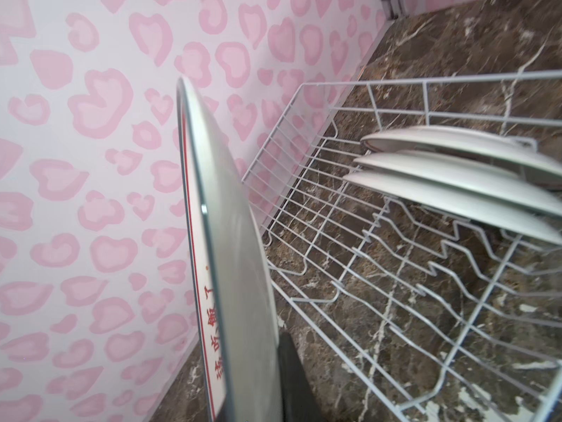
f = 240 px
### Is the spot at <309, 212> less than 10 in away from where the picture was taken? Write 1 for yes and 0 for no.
0

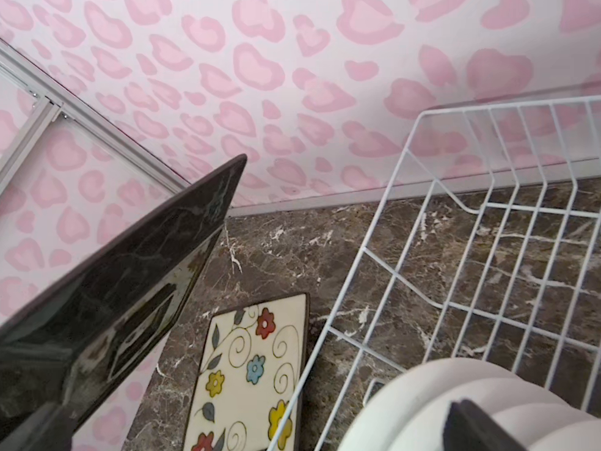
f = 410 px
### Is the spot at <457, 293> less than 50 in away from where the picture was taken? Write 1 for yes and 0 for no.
1

